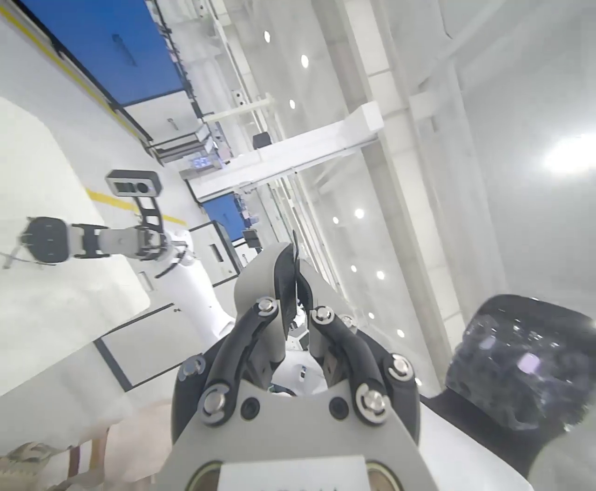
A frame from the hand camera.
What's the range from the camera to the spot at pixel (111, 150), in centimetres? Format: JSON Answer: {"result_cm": 210.9}
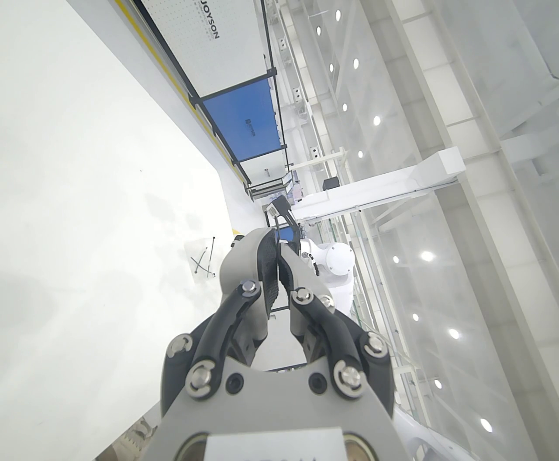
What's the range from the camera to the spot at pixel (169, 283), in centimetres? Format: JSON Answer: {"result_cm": 34.8}
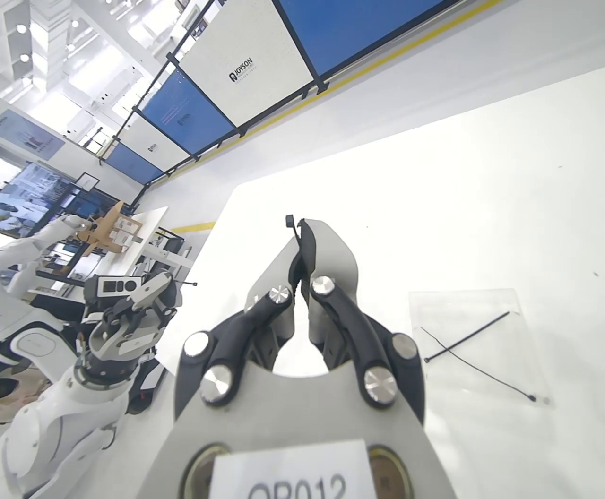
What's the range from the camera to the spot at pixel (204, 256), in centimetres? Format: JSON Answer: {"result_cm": 65.6}
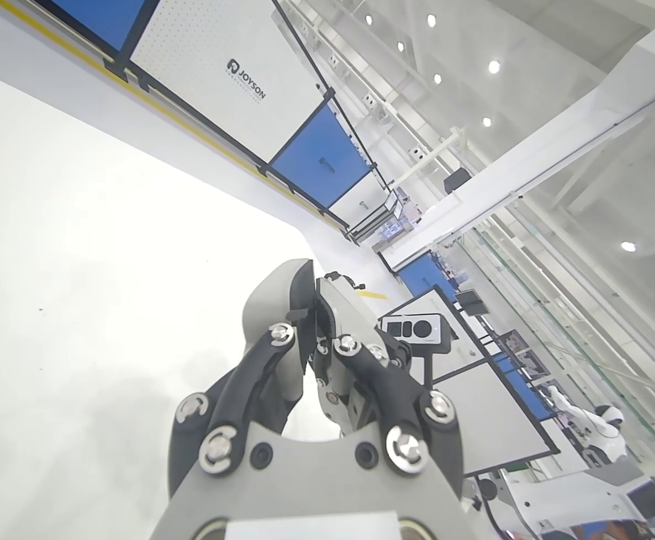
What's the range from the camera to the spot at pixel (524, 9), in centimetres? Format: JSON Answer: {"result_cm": 295.7}
